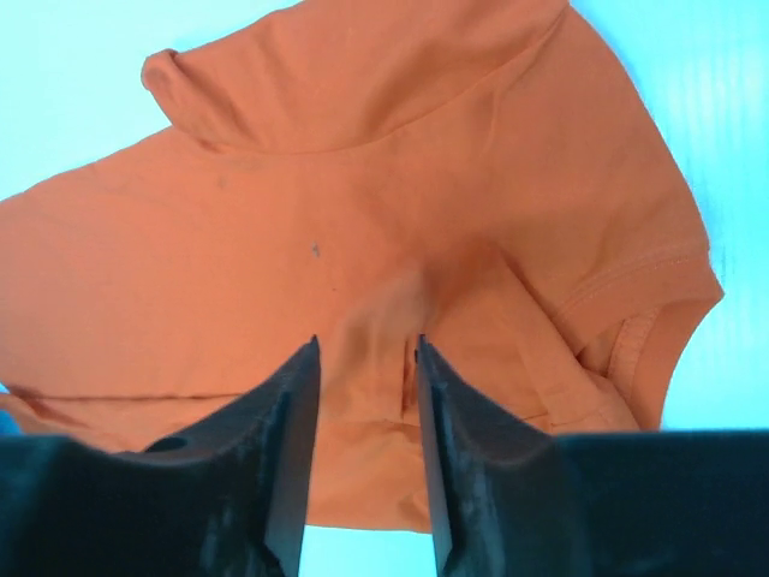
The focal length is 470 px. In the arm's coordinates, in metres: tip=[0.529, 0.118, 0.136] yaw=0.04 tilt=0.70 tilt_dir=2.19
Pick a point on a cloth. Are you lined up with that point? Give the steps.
Cloth: at (373, 174)
Spot straight below the gripper: (464, 269)
Error right in the picture ≈ -0.050 m
Error up in the picture ≈ 0.047 m
Picture right, in the arm's axes = (cos(yaw), sin(yaw)) = (cos(0.04), sin(0.04)) = (0.999, 0.040)
Picture up, in the arm's axes = (-sin(yaw), cos(yaw)) = (-0.040, 0.999)
Move = error right · picture right + error up · picture up = -0.050 · (0.999, 0.040) + 0.047 · (-0.040, 0.999) = (-0.052, 0.045) m
Target = tip + move = (0.529, 0.118) + (-0.052, 0.045) = (0.477, 0.163) m
Length of the move = √((-0.052)² + 0.045²) = 0.069 m
Lined up (within 0.02 m)? 0.069 ≥ 0.02, so no
